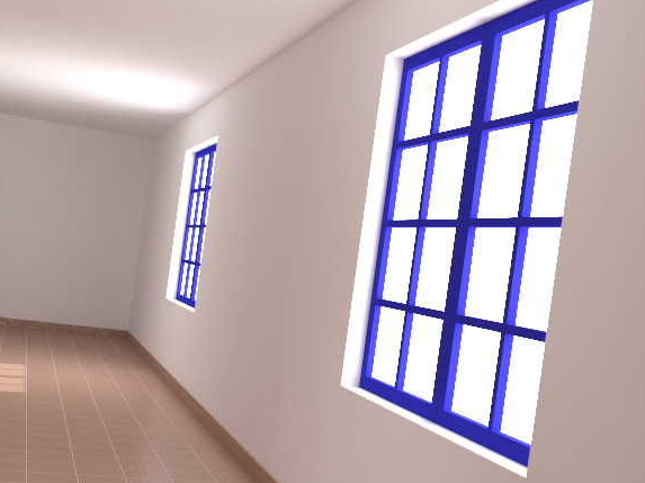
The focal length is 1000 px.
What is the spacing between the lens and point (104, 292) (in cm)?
1253

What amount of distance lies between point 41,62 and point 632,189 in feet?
21.5

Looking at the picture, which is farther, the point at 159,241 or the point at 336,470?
the point at 159,241

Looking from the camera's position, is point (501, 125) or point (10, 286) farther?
point (10, 286)

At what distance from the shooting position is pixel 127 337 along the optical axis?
12421 mm

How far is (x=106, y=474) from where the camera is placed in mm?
5151

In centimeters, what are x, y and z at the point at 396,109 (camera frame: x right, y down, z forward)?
(32, -57, 433)

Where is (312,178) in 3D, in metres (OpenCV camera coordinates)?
(-0.05, -0.32, 5.19)

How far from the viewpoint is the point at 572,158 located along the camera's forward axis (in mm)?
2661

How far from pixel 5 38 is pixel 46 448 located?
10.4 ft

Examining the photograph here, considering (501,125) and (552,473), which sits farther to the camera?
(501,125)

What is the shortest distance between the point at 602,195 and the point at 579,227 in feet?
0.41

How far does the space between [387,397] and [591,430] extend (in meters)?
1.63

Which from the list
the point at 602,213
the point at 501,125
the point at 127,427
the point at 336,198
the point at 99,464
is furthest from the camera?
the point at 127,427

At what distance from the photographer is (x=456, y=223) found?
11.7ft

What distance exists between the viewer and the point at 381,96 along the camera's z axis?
431 cm

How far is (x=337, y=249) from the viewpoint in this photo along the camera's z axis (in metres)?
4.60

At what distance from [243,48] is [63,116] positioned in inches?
225

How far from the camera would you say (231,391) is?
6364 millimetres

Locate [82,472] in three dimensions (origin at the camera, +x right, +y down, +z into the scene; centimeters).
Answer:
(-122, 118, 514)

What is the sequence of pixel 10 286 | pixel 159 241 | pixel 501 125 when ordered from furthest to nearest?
pixel 10 286
pixel 159 241
pixel 501 125

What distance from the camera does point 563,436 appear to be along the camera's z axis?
2.49 metres

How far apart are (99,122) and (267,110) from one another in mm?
5583
